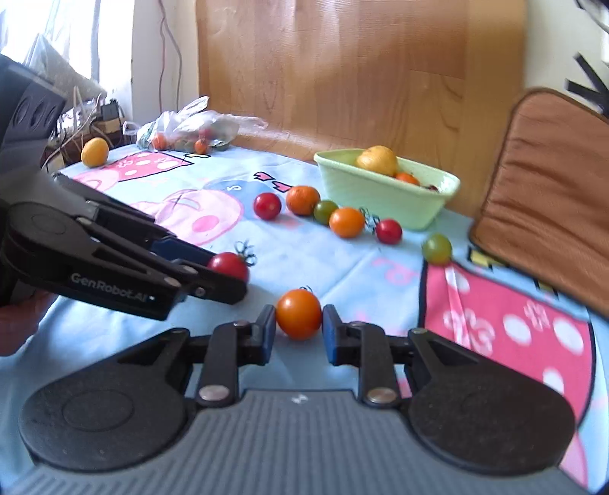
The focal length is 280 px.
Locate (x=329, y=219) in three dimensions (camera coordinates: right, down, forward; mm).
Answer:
(32, -23, 271)

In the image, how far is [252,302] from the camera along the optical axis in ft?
0.617

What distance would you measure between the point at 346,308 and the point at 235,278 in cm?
7.6

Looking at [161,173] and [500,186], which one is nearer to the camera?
[500,186]

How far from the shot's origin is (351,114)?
1.501 feet

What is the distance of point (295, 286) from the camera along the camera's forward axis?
20.3cm

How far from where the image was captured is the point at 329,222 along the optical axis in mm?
281

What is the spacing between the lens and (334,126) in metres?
0.492

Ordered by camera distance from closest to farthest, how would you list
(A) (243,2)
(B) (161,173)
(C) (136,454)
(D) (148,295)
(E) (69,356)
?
(C) (136,454), (D) (148,295), (E) (69,356), (B) (161,173), (A) (243,2)

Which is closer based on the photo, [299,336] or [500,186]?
[299,336]

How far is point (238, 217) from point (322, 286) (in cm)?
13.0

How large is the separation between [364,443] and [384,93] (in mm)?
473

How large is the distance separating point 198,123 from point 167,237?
424mm

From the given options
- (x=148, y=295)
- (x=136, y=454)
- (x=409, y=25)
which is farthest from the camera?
(x=409, y=25)

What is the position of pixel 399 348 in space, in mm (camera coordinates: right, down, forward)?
(33, 34, 84)

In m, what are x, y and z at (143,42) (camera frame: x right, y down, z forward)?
(-0.448, -0.590, 0.584)

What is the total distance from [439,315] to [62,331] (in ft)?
0.889

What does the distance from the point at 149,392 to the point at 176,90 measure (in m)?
0.915

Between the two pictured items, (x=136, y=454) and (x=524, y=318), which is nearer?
(x=136, y=454)

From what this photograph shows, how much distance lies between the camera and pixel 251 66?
541mm

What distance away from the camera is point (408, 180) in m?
0.369

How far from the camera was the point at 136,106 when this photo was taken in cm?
68.0

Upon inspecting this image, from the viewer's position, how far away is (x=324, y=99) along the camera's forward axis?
1.553 feet
